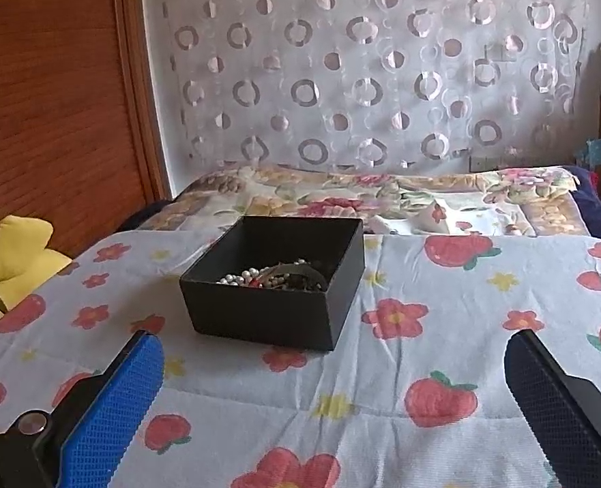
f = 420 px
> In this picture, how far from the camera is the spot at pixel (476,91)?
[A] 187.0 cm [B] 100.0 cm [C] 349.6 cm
A
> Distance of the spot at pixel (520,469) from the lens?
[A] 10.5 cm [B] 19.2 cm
B
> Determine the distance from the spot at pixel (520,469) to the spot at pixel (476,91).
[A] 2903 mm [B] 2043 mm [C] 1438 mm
B
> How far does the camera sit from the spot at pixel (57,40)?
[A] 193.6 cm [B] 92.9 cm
B
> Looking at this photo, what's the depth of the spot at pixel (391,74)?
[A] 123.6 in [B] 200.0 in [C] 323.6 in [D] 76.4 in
D
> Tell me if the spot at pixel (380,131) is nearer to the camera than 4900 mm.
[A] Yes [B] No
A
